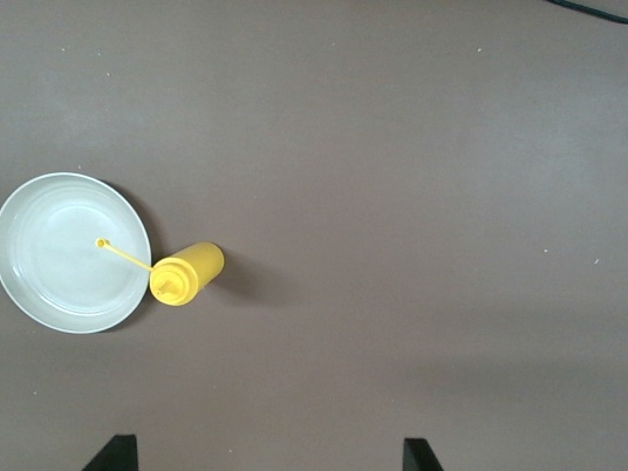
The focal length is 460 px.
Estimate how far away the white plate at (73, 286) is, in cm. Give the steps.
Real span: about 19.9 cm
Edge pixels: (13, 194), (131, 312)
Apparent span = sqrt((131 - 13)^2 + (312 - 194)^2) = 167 px
Distance = focal length * real span / apparent span = 460 * 19.9 / 167 = 54.8 cm
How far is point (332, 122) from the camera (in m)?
0.531
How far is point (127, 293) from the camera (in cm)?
56.8
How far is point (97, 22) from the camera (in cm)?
52.0
